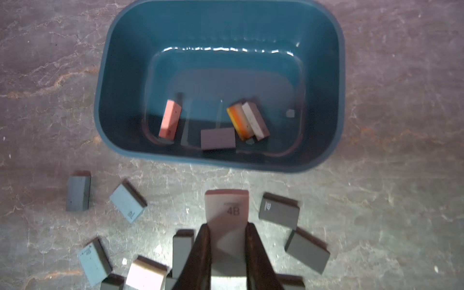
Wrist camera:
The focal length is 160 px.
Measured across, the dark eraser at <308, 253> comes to 24 millimetres.
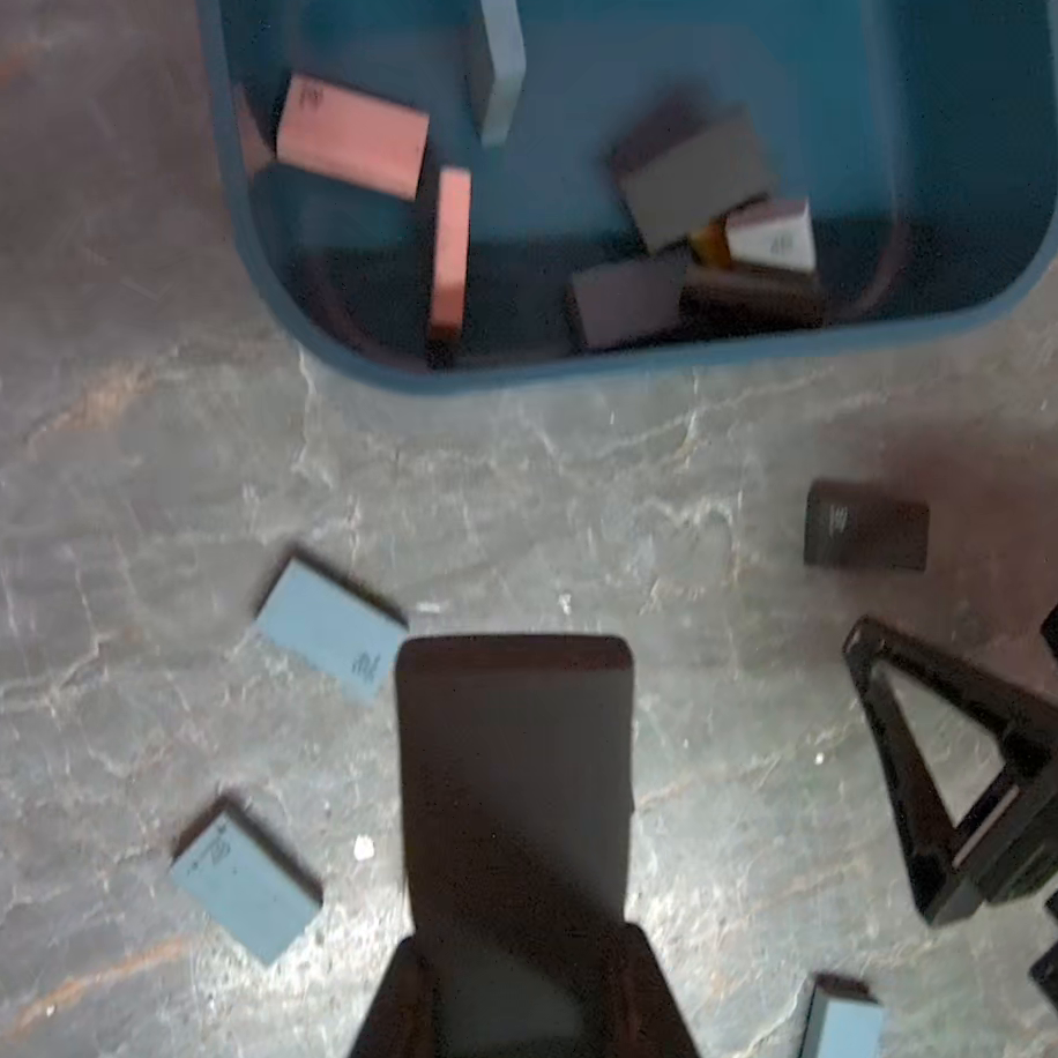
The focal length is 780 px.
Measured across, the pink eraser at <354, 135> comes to 27 millimetres.
